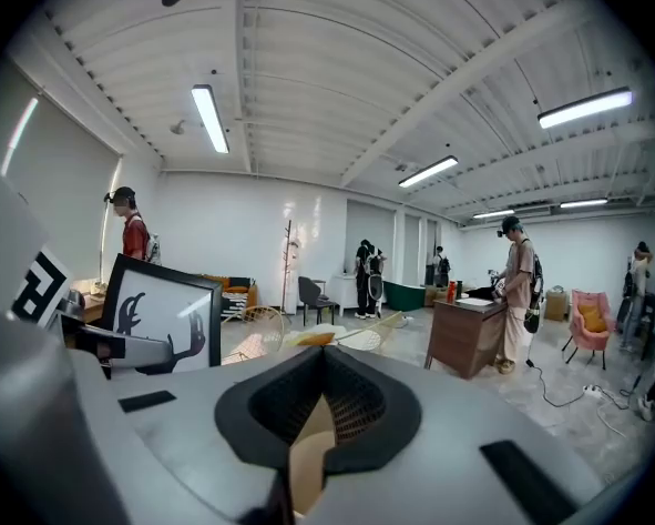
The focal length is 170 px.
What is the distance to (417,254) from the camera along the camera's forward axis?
15.077ft

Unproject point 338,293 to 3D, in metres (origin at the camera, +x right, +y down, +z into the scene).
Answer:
(0.223, 0.620, 3.300)

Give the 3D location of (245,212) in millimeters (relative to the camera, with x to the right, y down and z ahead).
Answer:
(-1648, -1008, 3087)

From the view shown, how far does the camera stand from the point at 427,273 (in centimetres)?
467.1

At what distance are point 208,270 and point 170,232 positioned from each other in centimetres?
115.7

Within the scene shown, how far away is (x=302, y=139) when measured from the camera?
2.249 meters

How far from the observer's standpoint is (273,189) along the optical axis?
3246mm

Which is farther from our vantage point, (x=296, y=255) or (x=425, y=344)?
(x=296, y=255)

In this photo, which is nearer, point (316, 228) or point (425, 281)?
point (316, 228)

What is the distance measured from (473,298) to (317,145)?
3.038 meters

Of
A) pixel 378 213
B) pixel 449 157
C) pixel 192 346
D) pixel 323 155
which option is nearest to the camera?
pixel 192 346

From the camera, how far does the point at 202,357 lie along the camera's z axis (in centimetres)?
18.6

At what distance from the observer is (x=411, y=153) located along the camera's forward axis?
7.643ft

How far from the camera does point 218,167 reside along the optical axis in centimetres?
271.4

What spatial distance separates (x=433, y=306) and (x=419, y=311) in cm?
53.3

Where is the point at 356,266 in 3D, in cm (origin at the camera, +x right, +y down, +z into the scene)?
(60.2, 9.2, 345.7)

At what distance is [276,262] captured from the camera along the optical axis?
129.17 inches

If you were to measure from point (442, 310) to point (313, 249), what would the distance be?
2.650 m

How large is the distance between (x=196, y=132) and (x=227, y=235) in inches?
75.71

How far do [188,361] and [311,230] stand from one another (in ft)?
11.243

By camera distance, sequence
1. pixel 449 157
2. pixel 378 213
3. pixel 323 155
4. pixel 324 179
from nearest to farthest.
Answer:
pixel 449 157, pixel 323 155, pixel 324 179, pixel 378 213

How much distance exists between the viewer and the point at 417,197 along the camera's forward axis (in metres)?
3.818

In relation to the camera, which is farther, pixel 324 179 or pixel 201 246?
pixel 324 179
